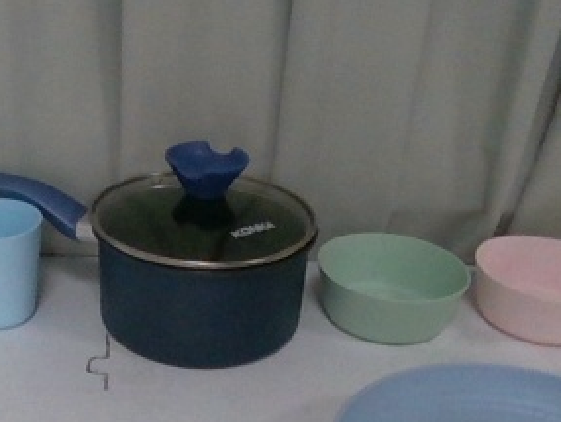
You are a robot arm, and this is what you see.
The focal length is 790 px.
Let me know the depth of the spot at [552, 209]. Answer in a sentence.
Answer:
The estimated depth of the spot at [552, 209] from the camera is 73.3 cm.
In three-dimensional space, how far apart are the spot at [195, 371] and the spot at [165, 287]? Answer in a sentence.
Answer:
Measured point to point, the spot at [195, 371] and the spot at [165, 287] are 7.4 cm apart.
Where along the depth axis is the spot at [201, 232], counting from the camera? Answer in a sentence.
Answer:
Measured from the camera, the spot at [201, 232] is 55.9 cm away.
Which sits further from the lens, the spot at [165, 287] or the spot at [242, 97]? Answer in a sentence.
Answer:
From the camera's viewpoint, the farther of the spot at [242, 97] and the spot at [165, 287] is the spot at [242, 97].
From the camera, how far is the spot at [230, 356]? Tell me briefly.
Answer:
The spot at [230, 356] sits 56.3 cm from the camera.
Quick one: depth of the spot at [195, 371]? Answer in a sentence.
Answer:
The range from the camera to the spot at [195, 371] is 56.0 cm.
